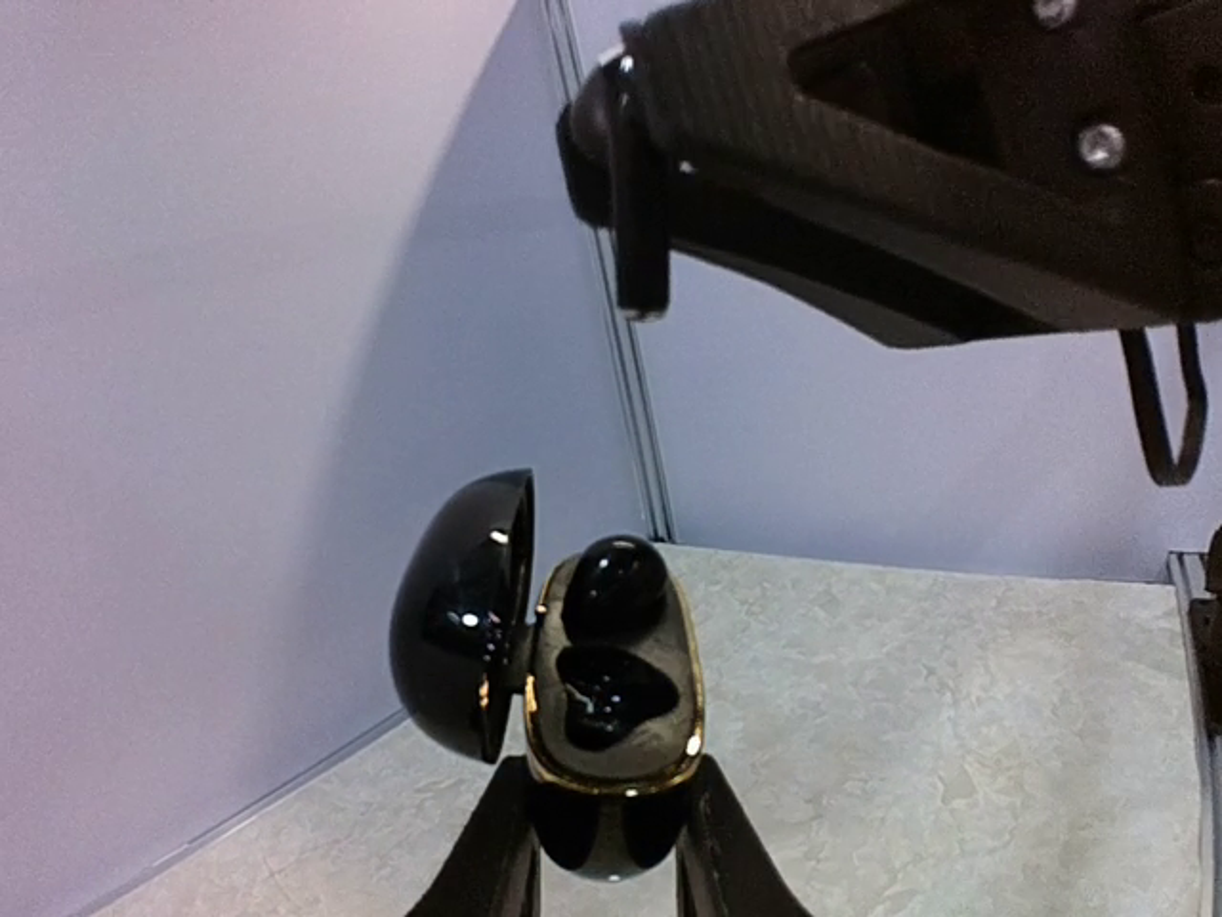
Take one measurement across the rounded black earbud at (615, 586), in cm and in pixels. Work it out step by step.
Real span ≈ 1.5 cm
Endpoints: (565, 591), (666, 582)
Span in the image = sqrt((666 - 565)^2 + (591 - 582)^2) = 101 px
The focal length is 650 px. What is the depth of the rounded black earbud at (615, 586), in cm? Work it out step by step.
Depth = focal length * real span / span in the image = 650 * 1.5 / 101 = 9.7 cm
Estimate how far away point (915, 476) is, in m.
0.745
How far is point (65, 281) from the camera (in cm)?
40.3
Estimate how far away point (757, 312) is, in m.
0.817
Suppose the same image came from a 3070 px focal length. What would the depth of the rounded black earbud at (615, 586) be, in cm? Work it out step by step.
Depth = focal length * real span / span in the image = 3070 * 1.5 / 101 = 45.6 cm
